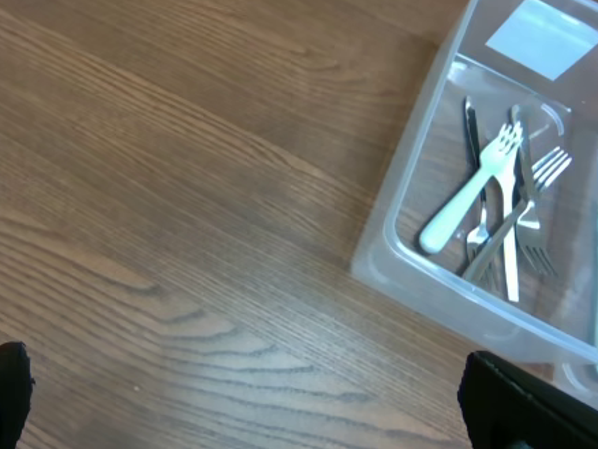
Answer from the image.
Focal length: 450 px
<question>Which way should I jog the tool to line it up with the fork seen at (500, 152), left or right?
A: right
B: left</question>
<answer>A</answer>
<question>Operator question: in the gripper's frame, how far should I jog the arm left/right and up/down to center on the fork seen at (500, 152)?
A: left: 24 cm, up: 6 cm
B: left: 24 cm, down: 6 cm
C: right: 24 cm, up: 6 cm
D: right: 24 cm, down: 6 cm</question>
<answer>D</answer>
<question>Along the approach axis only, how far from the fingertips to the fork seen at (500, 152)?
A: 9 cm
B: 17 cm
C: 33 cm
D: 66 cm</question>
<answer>C</answer>
